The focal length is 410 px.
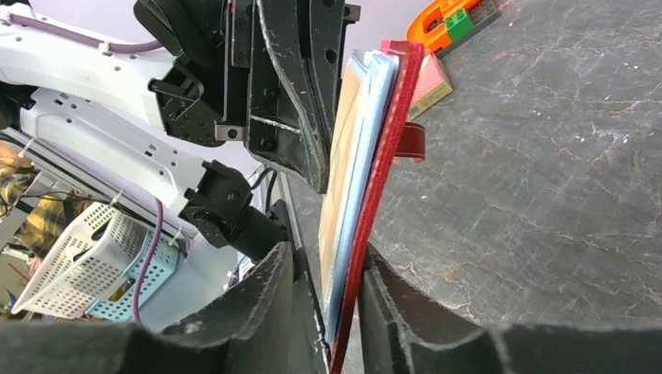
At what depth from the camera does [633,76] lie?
0.331m

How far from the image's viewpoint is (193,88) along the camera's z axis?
1.131 ft

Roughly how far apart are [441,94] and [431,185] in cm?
14.4

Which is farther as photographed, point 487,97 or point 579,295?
point 487,97

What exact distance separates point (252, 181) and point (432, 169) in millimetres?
478

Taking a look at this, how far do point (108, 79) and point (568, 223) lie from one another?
391 millimetres

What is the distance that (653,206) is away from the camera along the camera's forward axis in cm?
25.8

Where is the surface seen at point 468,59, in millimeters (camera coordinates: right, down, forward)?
(175, -163, 529)

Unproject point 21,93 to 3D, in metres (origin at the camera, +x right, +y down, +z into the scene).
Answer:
(-0.317, -0.096, 0.418)

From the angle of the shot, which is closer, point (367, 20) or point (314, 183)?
point (314, 183)

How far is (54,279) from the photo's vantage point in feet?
2.574

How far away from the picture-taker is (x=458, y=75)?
20.59 inches

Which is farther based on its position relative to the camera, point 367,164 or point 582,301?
point 582,301

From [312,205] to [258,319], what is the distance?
515 millimetres

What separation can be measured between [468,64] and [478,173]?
0.195m

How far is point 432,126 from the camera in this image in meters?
0.494

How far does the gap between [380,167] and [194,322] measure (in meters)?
0.056

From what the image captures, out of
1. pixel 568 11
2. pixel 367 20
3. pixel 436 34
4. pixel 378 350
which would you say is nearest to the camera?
pixel 378 350

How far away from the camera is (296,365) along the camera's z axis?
0.406m

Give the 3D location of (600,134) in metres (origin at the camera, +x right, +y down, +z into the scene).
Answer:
(0.210, -0.040, 0.319)

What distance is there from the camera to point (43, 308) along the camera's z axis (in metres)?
0.817

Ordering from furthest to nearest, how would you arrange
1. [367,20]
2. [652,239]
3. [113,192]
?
[113,192]
[367,20]
[652,239]

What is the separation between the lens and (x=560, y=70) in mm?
396
